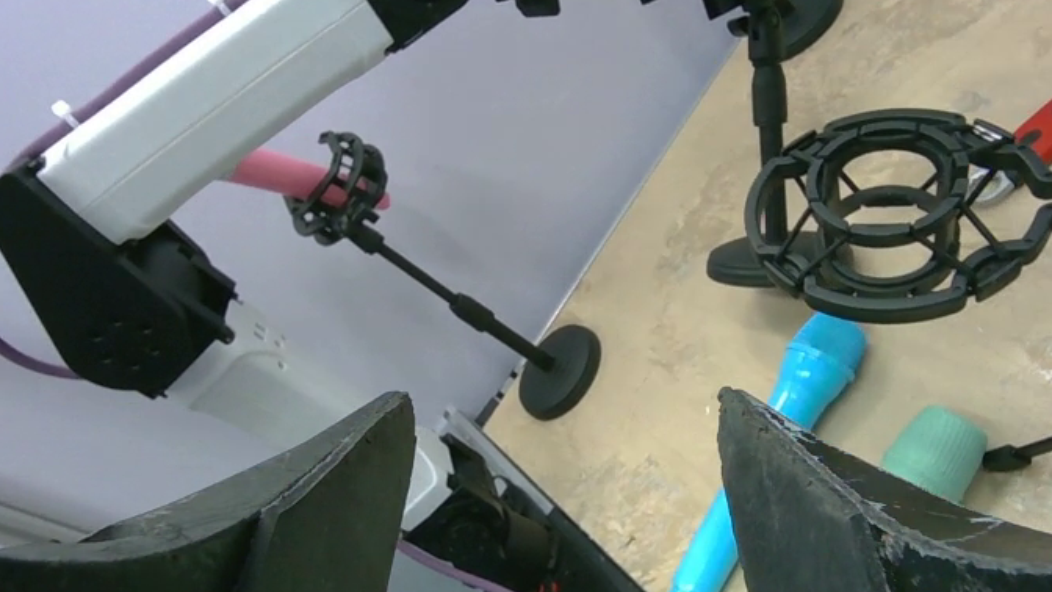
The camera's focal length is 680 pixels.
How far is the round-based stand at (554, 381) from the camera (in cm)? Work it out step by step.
True size: about 10.6 cm
Edges: (533, 415), (588, 329)
Size in the image = sqrt((588 - 533)^2 + (415 - 329)^2) = 102 px
Depth = focal length * true size / size in the image = 680 * 10.6 / 102 = 70.7 cm
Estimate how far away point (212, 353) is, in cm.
38.7
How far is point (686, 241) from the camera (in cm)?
70.2
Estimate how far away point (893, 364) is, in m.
0.46
